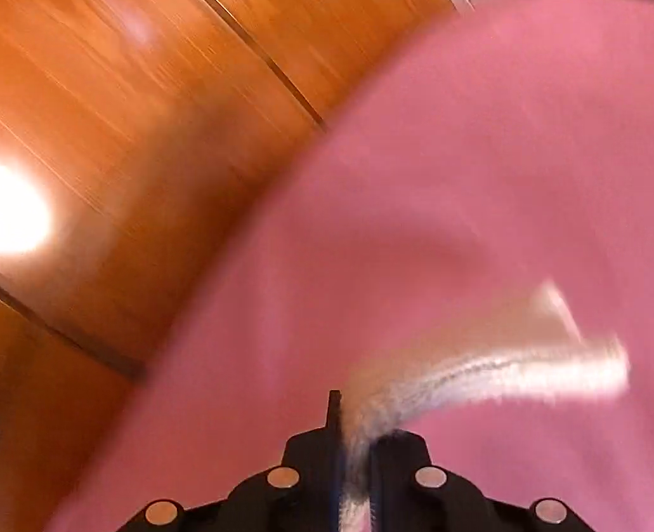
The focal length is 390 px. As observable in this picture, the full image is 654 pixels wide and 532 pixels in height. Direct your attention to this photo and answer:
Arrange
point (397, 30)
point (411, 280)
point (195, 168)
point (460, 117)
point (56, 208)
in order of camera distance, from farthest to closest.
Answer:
point (397, 30) > point (195, 168) > point (56, 208) > point (460, 117) > point (411, 280)

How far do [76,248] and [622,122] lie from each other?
18.81 inches

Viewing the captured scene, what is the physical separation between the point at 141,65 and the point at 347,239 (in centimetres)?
29.5

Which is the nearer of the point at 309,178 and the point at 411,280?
the point at 411,280

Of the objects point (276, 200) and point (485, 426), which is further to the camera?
point (276, 200)

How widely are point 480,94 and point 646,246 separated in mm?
190

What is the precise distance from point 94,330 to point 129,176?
0.172m

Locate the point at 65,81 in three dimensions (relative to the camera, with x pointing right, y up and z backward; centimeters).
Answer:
(-26.6, 19.4, -29.8)

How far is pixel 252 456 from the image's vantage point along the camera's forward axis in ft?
0.667

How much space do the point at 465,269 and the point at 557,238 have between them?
0.051 m

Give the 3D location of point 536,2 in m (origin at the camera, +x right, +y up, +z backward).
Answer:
(0.231, 0.311, -0.324)

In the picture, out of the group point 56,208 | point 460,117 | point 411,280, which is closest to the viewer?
point 411,280

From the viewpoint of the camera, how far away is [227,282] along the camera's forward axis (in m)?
0.327

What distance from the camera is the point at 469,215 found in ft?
0.692

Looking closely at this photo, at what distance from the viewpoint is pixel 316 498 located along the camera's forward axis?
0.210ft

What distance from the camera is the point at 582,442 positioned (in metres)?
0.112

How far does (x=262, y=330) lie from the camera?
0.262 m

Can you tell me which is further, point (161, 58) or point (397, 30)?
point (397, 30)

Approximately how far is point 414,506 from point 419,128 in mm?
284

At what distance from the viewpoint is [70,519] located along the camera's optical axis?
0.297 metres

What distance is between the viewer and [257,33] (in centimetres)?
39.8

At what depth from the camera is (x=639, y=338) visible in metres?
0.117

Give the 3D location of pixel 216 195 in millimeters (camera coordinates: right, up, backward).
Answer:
(-125, 81, -428)
